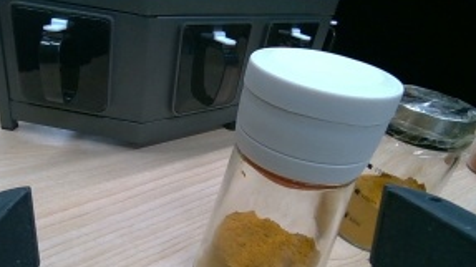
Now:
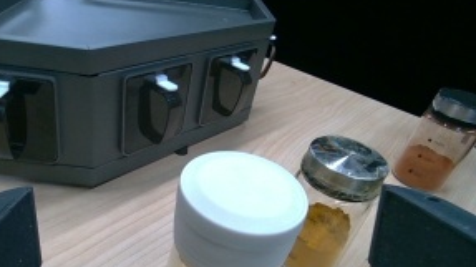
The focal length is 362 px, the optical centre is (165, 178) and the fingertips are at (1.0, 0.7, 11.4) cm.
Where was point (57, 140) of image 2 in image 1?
[108, 87]
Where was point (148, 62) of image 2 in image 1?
[208, 14]
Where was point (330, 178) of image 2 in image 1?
[411, 120]
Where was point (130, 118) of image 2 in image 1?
[183, 73]
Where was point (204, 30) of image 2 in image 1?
out of view
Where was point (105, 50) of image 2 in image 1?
out of view
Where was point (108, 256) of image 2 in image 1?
[151, 206]
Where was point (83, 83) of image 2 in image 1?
[141, 24]
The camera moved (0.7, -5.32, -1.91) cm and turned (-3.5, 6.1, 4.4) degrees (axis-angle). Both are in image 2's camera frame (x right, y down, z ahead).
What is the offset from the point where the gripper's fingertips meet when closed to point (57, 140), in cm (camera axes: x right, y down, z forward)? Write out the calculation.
Match in image 1: (108, 87)
Lens distortion: small
Corrected for the turn = (108, 87) rotated by (3.5, -6.1, -4.4) degrees = (58, 67)
Parallax in y = 67 - 140 = -73 px
Pixels from centre = 67 - 178 = -111 px
Depth = (focal length * move down - pixels from centre * move ahead) / parallax = (362 * (-5.32) - (-111) * (-1.91)) / (-73) = (-1925.84 - 212.01) / (-73) = -2137.85 / (-73) = 29.3 cm
Right of the camera = (x - centre x) * depth / focal length = (57 - 165) * 29.3 / 362 = -8.7 cm
Down from the camera = (y - centre y) * depth / focal length = (140 - 178) * 29.3 / 362 = -3.1 cm
From the fingertips = (right, down, depth) - fingertips = (-8.7, -3.1, 29.3) - (1.0, 0.7, 11.4) = (-9.7, -3.8, 17.9) cm
Between the fingers? no
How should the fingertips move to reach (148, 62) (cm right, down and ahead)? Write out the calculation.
Match in image 1: (208, 14)
Lens distortion: small
Corrected for the turn = (208, 14) rotated by (3.5, -6.1, -4.4) degrees = (156, -14)
Parallax in y = -14 - 62 = -76 px
Pixels from centre = -14 - 178 = -192 px
Depth = (focal length * move down - pixels from centre * move ahead) / parallax = (362 * (-5.32) - (-192) * (-1.91)) / (-76) = (-1925.84 - 366.72) / (-76) = -2292.56 / (-76) = 30.2 cm
Right of the camera = (x - centre x) * depth / focal length = (148 - 165) * 30.2 / 362 = -1.4 cm
Down from the camera = (y - centre y) * depth / focal length = (62 - 178) * 30.2 / 362 = -9.7 cm
From the fingertips = (right, down, depth) - fingertips = (-1.4, -9.7, 30.2) - (1.0, 0.7, 11.4) = (-2.4, -10.4, 18.8) cm
Between the fingers? no
